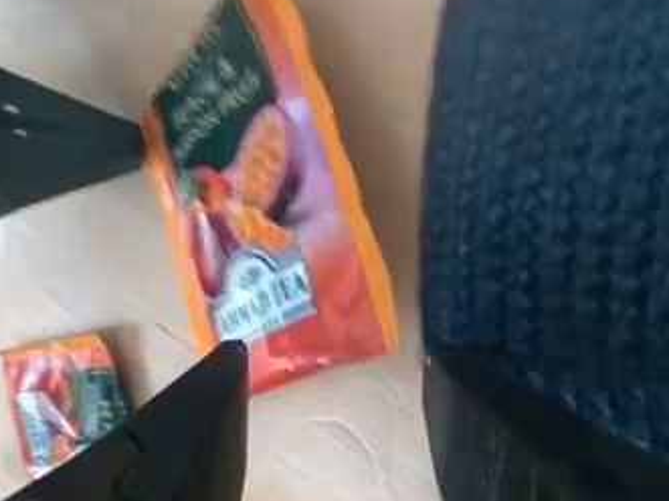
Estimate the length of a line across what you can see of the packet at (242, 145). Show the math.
True size: about 7.4 cm
Edges: (206, 23), (310, 371)
Apparent size = sqrt((310 - 206)^2 + (371 - 23)^2) = 363 px
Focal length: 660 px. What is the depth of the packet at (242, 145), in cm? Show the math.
Distance = focal length * true size / apparent size = 660 * 7.4 / 363 = 13.5 cm
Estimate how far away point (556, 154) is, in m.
0.097
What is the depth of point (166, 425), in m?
0.073
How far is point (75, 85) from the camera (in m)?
0.183
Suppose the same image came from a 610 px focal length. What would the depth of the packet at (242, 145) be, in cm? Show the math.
Distance = focal length * true size / apparent size = 610 * 7.4 / 363 = 12.4 cm
